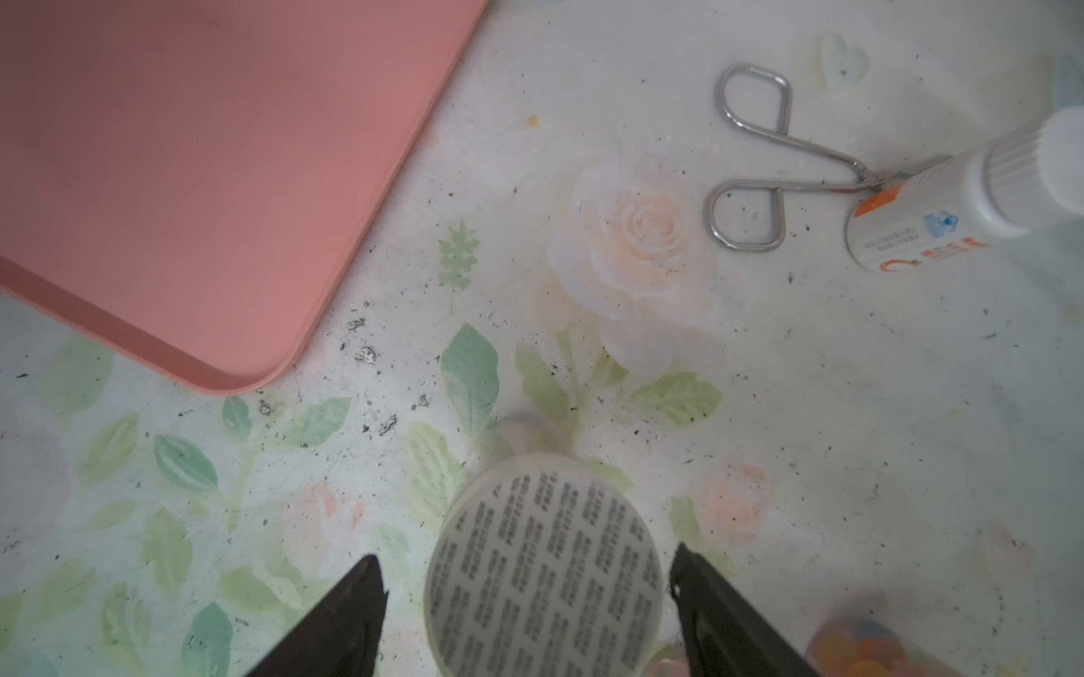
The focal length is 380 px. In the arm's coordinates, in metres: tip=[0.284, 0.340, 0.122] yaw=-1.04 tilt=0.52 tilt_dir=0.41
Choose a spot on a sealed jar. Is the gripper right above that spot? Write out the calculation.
Sealed jar: at (546, 515)
Spot straight below the gripper: (534, 570)
Error right in the image ≈ 0.002 m
Error up in the image ≈ 0.014 m
Image right, in the arm's axes = (cos(yaw), sin(yaw)) = (cos(-1.04), sin(-1.04)) = (0.506, -0.862)
Image up, in the arm's axes = (-sin(yaw), cos(yaw)) = (0.862, 0.506)
Move = error right · image right + error up · image up = 0.002 · (0.506, -0.862) + 0.014 · (0.862, 0.506) = (0.013, 0.005) m
Goal = tip + move = (0.284, 0.340) + (0.013, 0.005) = (0.297, 0.345) m
Distance to move = √(0.013² + 0.005²) = 0.014 m
Lined up (within 0.02 m)? 0.014 < 0.02, so yes
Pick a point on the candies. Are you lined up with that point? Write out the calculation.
Candies: at (868, 645)
Spot straight below the gripper: (534, 570)
Error right in the image ≈ 0.181 m
Error up in the image ≈ -0.083 m
Image right, in the arm's axes = (cos(yaw), sin(yaw)) = (cos(-1.04), sin(-1.04)) = (0.506, -0.862)
Image up, in the arm's axes = (-sin(yaw), cos(yaw)) = (0.862, 0.506)
Move = error right · image right + error up · image up = 0.181 · (0.506, -0.862) + (-0.083) · (0.862, 0.506) = (0.020, -0.198) m
Goal = tip + move = (0.284, 0.340) + (0.020, -0.198) = (0.304, 0.142) m
Distance to move = √(0.020² + (-0.198)²) = 0.199 m
Lined up (within 0.02 m)? 0.199 ≥ 0.02, so no
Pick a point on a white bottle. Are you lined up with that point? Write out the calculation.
White bottle: at (938, 199)
Spot straight below the gripper: (534, 570)
Error right in the image ≈ 0.192 m
Error up in the image ≈ 0.124 m
Image right, in the arm's axes = (cos(yaw), sin(yaw)) = (cos(-1.04), sin(-1.04)) = (0.506, -0.862)
Image up, in the arm's axes = (-sin(yaw), cos(yaw)) = (0.862, 0.506)
Move = error right · image right + error up · image up = 0.192 · (0.506, -0.862) + 0.124 · (0.862, 0.506) = (0.204, -0.103) m
Goal = tip + move = (0.284, 0.340) + (0.204, -0.103) = (0.488, 0.237) m
Distance to move = √(0.204² + (-0.103)²) = 0.229 m
Lined up (within 0.02 m)? 0.229 ≥ 0.02, so no
